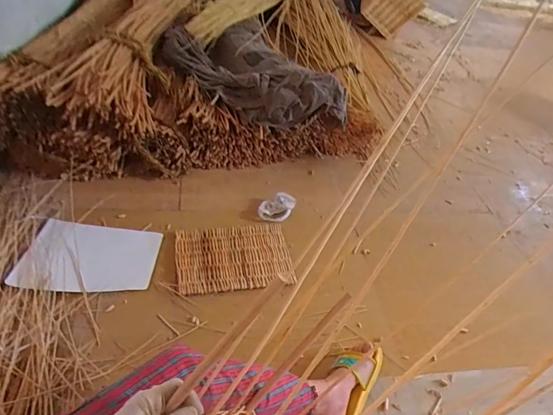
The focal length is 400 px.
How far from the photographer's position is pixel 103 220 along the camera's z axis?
1.24 meters

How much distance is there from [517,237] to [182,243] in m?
1.19

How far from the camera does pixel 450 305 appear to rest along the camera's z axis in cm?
124.7

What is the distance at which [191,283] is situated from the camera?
111.9 cm

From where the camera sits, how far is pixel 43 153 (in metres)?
1.27

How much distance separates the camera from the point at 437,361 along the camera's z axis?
1.12m

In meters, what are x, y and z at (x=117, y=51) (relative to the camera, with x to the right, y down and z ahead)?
(-0.559, -0.546, 1.404)

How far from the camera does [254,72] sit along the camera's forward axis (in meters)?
1.51

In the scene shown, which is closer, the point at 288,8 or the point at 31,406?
the point at 31,406

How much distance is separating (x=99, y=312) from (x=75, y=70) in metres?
0.71

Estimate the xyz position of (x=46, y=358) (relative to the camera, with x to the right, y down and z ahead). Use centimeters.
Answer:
(-50.9, 33.3, 88.5)

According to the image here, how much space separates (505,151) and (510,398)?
1.25 metres

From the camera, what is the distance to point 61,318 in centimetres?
98.4

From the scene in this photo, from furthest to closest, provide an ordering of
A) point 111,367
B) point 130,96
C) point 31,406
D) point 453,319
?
1. point 130,96
2. point 453,319
3. point 111,367
4. point 31,406

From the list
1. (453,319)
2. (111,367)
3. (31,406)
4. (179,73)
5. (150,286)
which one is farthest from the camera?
(179,73)

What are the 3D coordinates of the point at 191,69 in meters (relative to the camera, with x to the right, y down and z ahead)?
(-0.336, -0.542, 1.575)

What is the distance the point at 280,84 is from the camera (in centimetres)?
145.2

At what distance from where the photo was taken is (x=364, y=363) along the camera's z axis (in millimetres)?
957

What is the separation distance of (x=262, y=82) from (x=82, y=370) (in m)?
1.06

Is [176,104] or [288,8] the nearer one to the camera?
[176,104]

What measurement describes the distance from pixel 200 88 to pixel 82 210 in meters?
0.61

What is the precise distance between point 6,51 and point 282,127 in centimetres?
91.4
